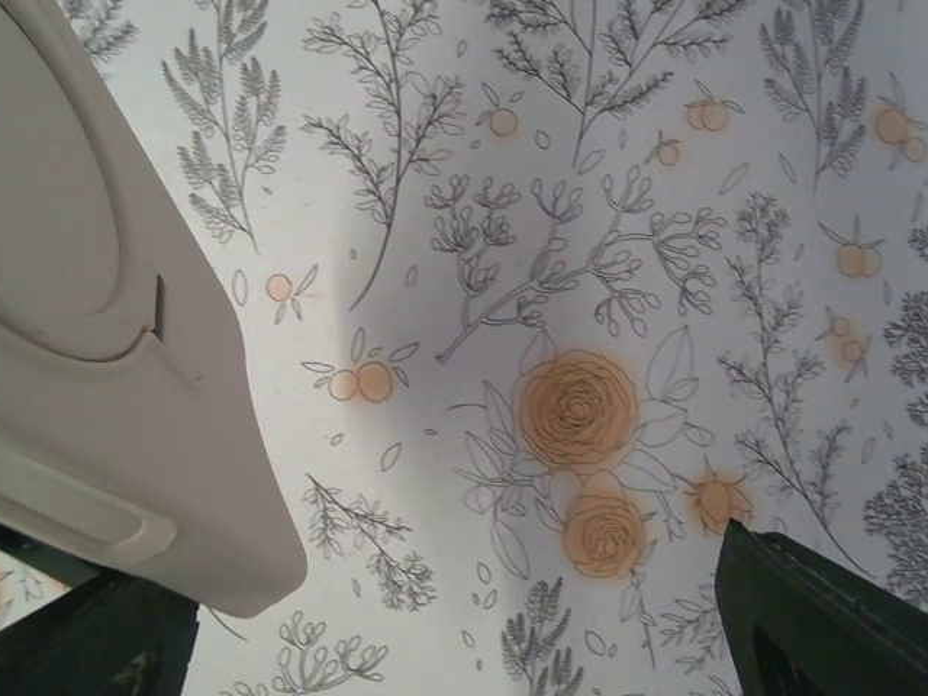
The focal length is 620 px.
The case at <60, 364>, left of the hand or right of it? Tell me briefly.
My answer: left.
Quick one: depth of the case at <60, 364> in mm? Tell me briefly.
Roughly 68 millimetres from the viewpoint.
